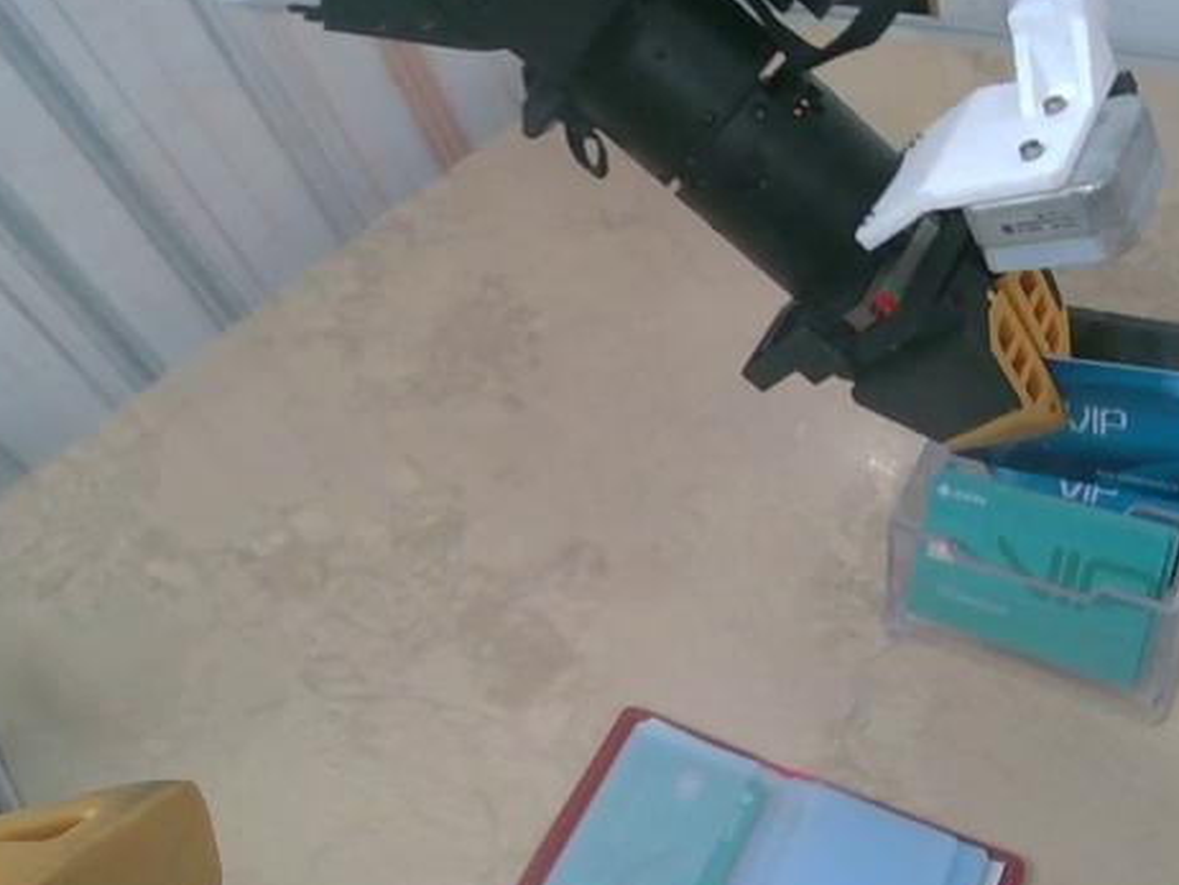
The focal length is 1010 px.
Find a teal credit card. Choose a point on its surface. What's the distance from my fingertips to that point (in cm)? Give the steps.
Where the fingertips would meet: pixel (713, 830), depth ≈ 9.4 cm
Teal credit card: pixel (1096, 552), depth ≈ 34.5 cm
Ahead = object depth - fingertip depth = 34.5 - 9.4 = 25.1 cm
Right of the fingertips ≈ 13.4 cm
Down from the fingertips ≈ -0.5 cm
Distance = √(ahead² + right² + down²) = √(25.1² + 13.4² + (-0.5)²) = 28.5 cm
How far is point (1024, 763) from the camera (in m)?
0.345
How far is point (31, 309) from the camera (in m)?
0.676
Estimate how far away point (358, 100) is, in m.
0.776
